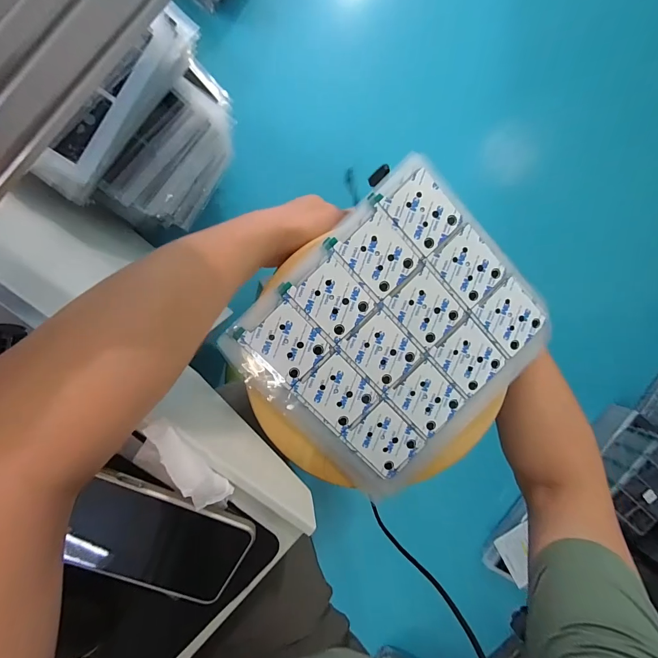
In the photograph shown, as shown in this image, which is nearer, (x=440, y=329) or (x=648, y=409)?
(x=440, y=329)

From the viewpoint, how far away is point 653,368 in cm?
113.8

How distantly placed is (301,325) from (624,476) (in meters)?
1.14

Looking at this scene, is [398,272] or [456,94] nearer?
[398,272]

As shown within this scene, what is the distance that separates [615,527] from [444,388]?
0.22m

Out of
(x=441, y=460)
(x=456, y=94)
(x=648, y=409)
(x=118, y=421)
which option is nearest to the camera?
(x=118, y=421)

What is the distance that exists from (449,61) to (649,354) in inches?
64.20

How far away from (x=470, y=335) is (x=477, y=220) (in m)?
2.06

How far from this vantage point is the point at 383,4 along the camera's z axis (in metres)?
1.71

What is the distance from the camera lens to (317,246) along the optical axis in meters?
0.33

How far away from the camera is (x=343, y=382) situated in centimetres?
33.8

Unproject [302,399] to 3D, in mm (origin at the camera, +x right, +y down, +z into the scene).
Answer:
(-25, 69, 336)

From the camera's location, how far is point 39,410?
152mm

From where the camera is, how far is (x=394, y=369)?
0.34m

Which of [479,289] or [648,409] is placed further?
[648,409]

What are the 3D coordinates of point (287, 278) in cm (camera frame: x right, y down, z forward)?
(-3.9, -4.8, 32.1)

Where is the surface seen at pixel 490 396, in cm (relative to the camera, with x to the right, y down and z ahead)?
(17.4, 7.2, 36.5)

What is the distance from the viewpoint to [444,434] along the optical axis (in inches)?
14.16

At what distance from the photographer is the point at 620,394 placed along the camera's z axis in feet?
3.92

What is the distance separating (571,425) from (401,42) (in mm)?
2071

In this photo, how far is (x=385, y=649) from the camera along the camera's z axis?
3.616ft

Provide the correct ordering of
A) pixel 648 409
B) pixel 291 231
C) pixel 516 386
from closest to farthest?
pixel 291 231
pixel 516 386
pixel 648 409

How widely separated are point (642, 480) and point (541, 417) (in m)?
0.87
